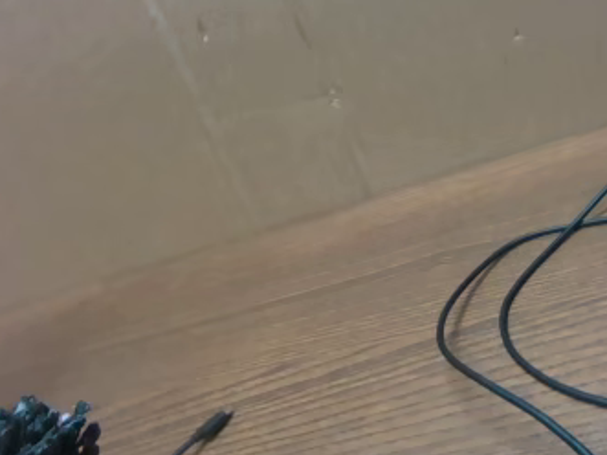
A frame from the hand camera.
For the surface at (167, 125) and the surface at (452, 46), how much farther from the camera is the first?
5 in
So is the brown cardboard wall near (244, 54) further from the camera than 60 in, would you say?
no
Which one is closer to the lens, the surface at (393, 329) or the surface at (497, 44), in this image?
the surface at (393, 329)
